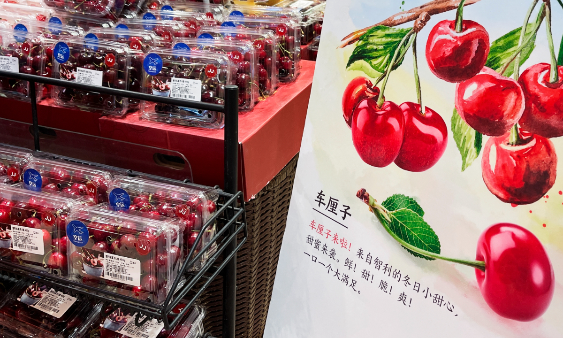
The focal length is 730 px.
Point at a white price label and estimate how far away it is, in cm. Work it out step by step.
Location: (55, 303)
Edge pixels: (31, 306), (75, 301)
Span in the image = sqrt((75 - 31)^2 + (306 - 301)^2) = 44 px
True span ≈ 6.9 cm
Depth = focal length * true span / span in the image = 730 * 6.9 / 44 = 114.5 cm
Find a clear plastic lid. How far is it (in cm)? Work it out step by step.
Location: (124, 251)
Edge pixels: (69, 236), (179, 266)
Span in the image = sqrt((179 - 69)^2 + (266 - 236)^2) = 114 px
True span ≈ 14.7 cm
Depth = focal length * true span / span in the image = 730 * 14.7 / 114 = 94.1 cm
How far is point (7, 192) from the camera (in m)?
1.019
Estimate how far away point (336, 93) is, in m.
0.973
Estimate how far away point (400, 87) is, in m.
0.897
